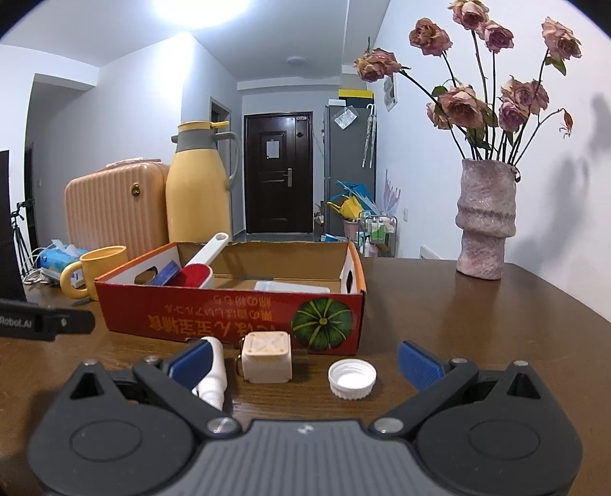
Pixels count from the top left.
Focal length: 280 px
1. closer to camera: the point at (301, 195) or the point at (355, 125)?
point at (355, 125)
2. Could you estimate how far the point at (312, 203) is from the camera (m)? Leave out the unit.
4.60
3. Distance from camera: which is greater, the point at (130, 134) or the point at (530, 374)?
point at (130, 134)
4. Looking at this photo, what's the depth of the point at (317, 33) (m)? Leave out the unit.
2.34
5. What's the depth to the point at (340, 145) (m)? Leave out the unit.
2.79
